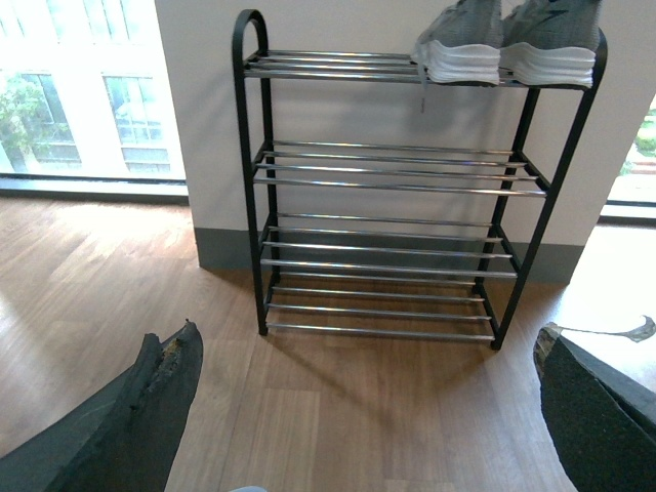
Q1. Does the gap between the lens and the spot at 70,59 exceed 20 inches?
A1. yes

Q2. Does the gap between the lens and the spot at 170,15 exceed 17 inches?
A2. yes

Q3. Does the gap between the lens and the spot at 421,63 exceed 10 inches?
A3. yes

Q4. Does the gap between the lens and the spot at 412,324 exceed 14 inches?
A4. yes

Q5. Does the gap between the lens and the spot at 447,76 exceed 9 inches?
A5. yes

